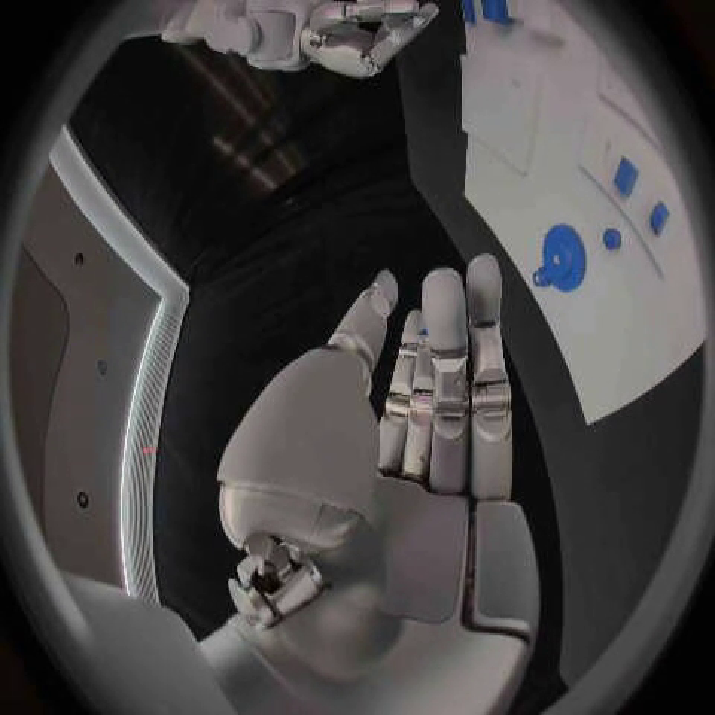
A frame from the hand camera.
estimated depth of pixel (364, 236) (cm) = 94
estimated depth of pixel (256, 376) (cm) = 89
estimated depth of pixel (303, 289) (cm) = 95
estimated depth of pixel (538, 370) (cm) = 26
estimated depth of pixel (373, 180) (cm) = 106
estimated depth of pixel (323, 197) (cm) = 112
